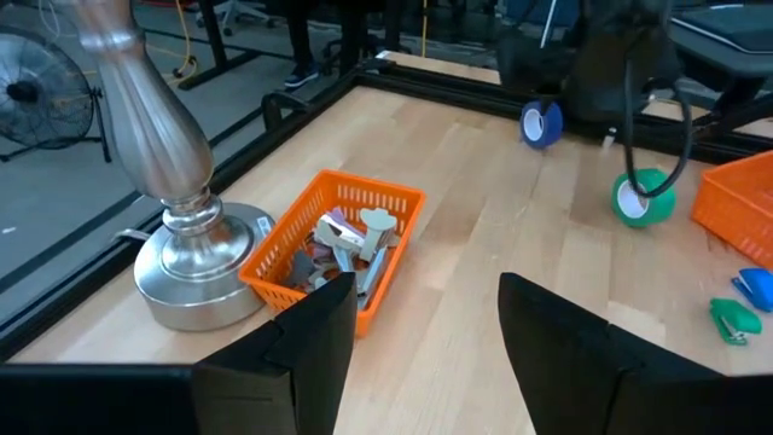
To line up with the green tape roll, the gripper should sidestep right.
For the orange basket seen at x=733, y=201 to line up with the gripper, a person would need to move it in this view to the left.
